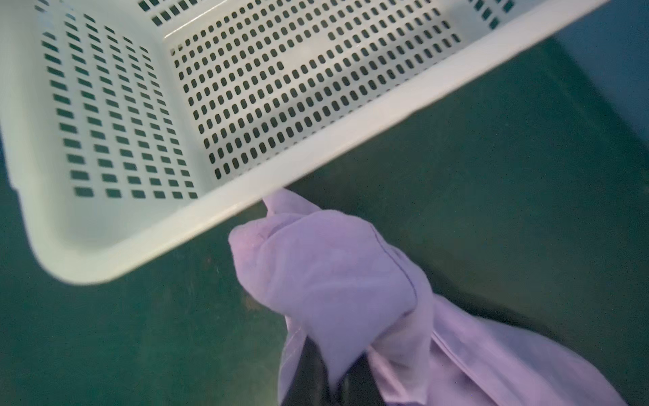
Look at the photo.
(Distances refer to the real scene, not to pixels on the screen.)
Tell me how far it is between point (489, 128) and point (446, 212). -> about 0.080 metres
Check which of point (446, 212) and point (92, 233) is farther from the camera. -> point (446, 212)
please estimate depth for point (367, 46) -> about 0.215 metres
the depth at point (489, 128)? -> about 0.198 metres
